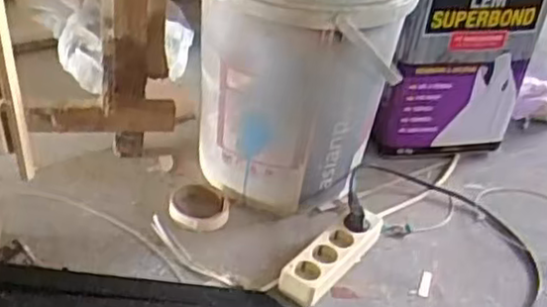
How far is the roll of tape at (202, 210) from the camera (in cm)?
110.6
